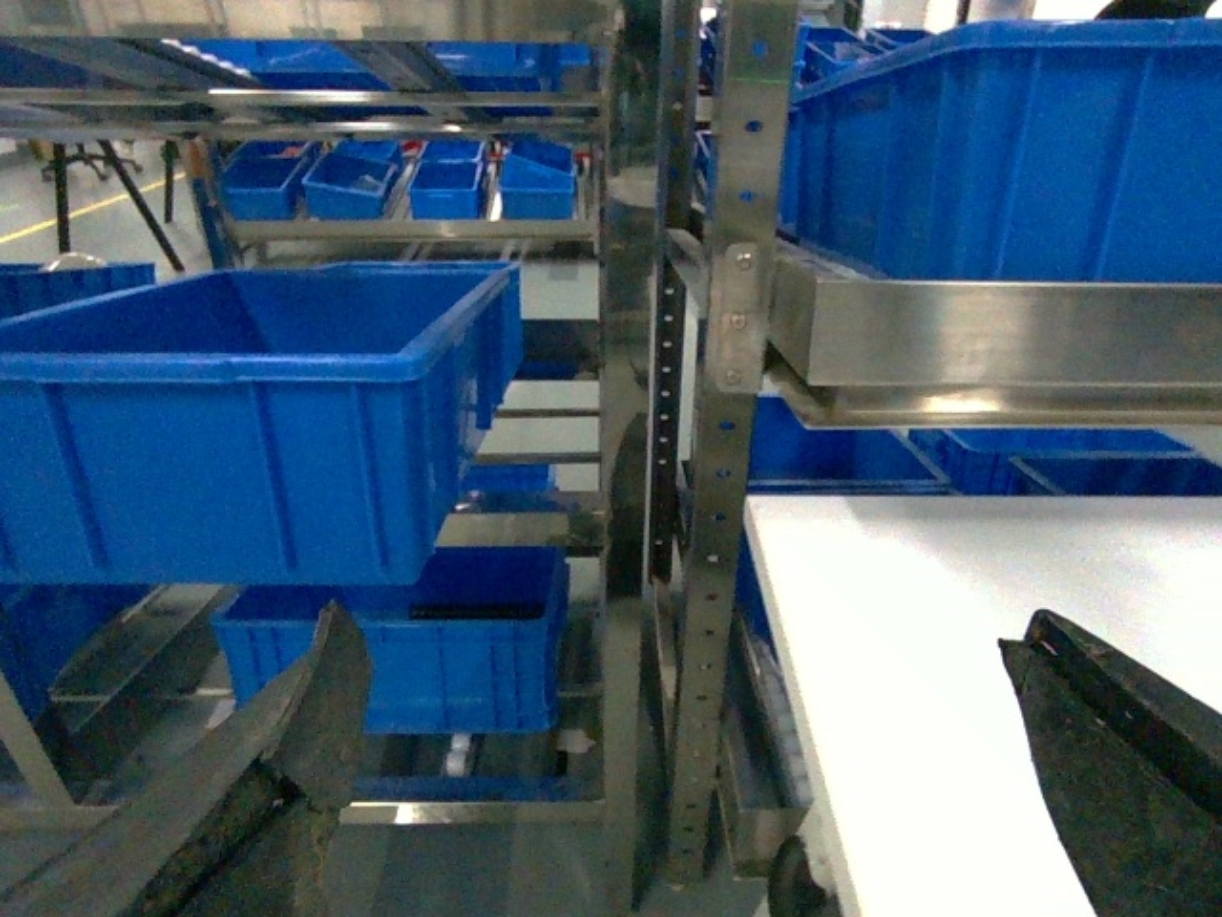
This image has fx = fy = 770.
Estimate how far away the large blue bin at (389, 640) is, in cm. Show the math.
Actual span ≈ 41.4 cm
Opposite edges: (220, 640), (558, 640)
Apparent span = 558 - 220 = 338 px
Depth = focal length * actual span / apparent span = 770 * 41.4 / 338 = 94.3 cm
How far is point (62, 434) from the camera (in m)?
0.498
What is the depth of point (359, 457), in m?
0.511
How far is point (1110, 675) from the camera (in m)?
0.086
